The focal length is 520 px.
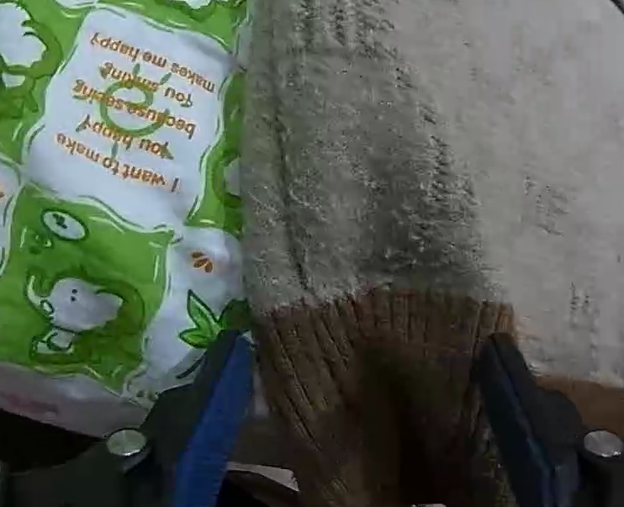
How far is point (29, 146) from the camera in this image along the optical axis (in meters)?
0.103

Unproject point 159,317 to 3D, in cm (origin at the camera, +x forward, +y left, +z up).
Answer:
(12.0, 3.7, -1.6)

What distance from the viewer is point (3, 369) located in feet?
0.340

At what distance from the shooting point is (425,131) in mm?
133

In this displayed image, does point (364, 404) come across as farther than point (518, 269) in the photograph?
No

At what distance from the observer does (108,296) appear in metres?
0.113

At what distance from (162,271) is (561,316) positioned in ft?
0.493

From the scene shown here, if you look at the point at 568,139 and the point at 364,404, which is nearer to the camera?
the point at 364,404

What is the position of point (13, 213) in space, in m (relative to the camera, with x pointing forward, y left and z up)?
(0.101, 0.067, 0.007)

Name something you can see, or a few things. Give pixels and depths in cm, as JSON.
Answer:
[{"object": "quilt", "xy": [39, 113], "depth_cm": 10.4}]

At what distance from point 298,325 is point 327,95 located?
0.194 ft

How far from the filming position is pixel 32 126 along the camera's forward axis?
0.103 meters

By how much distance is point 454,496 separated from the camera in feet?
0.418

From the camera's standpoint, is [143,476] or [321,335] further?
[321,335]

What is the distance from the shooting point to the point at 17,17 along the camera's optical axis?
0.101m

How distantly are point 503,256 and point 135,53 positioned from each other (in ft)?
0.441

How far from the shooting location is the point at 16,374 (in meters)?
0.105

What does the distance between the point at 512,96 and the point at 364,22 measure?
0.276 feet
